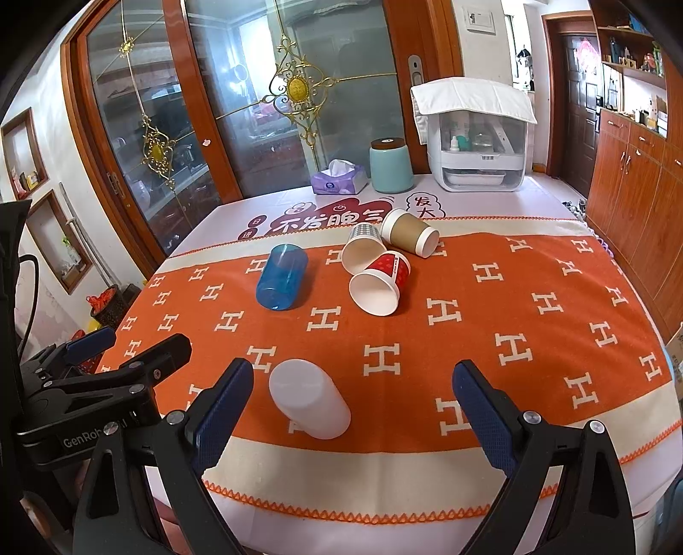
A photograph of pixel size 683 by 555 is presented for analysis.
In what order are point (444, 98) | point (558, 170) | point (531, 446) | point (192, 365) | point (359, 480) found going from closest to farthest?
point (531, 446) < point (359, 480) < point (192, 365) < point (444, 98) < point (558, 170)

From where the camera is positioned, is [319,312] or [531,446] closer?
[531,446]

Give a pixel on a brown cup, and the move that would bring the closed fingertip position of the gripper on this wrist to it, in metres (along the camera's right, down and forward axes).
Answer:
(410, 233), offset (0.097, -0.138, 0.301)

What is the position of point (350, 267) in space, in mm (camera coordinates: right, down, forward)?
(-4, -43, 437)

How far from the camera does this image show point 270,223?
672mm

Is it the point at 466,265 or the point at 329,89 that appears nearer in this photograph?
the point at 466,265

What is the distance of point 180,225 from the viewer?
148.0 centimetres

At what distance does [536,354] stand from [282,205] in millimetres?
737

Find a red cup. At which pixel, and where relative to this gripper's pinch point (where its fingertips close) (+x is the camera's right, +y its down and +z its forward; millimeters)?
(380, 282), offset (36, -51, 222)

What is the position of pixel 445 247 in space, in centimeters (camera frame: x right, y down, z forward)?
(17.4, -8.5, 46.7)

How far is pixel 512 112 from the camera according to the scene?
42.4 centimetres

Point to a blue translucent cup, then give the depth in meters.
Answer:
[282, 276], 0.403 meters

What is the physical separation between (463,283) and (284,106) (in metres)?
0.746

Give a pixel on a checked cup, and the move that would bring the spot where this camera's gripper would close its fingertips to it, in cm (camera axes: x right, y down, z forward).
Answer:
(361,248), offset (1.2, -10.9, 28.8)

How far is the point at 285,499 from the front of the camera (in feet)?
0.707

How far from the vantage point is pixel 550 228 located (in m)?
0.457

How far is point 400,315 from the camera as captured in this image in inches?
14.72

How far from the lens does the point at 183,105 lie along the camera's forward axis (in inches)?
25.83

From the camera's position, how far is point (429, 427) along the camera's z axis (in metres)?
0.254

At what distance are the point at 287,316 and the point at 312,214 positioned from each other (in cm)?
34.7

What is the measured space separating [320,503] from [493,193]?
75.2cm
